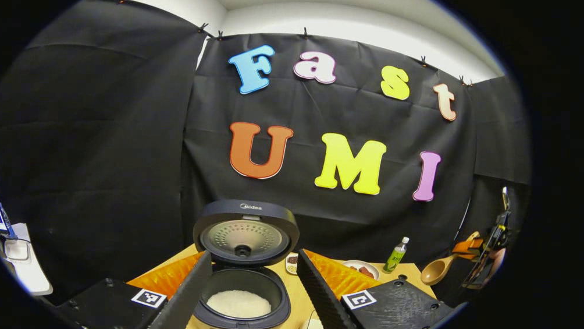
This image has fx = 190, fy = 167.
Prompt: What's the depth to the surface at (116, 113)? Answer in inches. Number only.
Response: 19.9

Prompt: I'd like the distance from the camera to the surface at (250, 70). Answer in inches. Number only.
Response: 33.3

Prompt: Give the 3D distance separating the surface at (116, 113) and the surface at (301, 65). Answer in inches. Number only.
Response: 36.6

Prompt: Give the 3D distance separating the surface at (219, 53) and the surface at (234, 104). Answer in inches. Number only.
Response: 16.2

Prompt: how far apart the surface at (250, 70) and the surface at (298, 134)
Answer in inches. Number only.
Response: 18.3

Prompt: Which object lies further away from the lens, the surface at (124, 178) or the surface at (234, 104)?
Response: surface at (234, 104)

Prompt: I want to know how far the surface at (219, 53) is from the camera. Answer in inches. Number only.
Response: 33.3

